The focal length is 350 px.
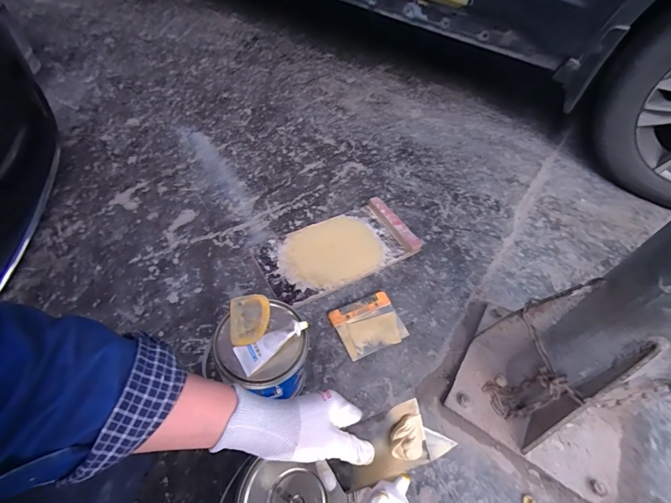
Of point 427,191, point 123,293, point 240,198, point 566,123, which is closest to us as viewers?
point 123,293

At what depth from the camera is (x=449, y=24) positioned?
47.52 inches

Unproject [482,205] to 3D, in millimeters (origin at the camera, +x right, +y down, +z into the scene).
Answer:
(464, -144, 1098)

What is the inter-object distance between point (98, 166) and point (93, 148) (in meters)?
0.090

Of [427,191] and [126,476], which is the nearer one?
[126,476]

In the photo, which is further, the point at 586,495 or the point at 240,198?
the point at 240,198

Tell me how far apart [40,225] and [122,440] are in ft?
2.753

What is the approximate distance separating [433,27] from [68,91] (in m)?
1.320

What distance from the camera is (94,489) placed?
12.75 inches

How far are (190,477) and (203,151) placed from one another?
2.991 ft

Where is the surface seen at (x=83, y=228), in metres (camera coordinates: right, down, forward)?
(-0.640, -0.058, 0.882)

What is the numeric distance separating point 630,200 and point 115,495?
1.548 m

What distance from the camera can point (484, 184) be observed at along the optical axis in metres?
1.162

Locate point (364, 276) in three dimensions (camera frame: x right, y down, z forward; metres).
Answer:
(0.074, 0.062, 0.873)

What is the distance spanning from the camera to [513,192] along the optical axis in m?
1.156

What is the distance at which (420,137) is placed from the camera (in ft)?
4.300

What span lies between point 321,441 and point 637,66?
51.58 inches

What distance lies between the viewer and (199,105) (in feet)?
4.287

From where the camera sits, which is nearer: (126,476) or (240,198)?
(126,476)

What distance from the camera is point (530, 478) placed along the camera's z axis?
0.633 meters

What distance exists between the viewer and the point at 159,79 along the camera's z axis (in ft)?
4.565

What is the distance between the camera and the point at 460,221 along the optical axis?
1043mm

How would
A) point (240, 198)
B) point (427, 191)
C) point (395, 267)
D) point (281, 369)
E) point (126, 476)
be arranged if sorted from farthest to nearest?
point (427, 191)
point (240, 198)
point (395, 267)
point (281, 369)
point (126, 476)
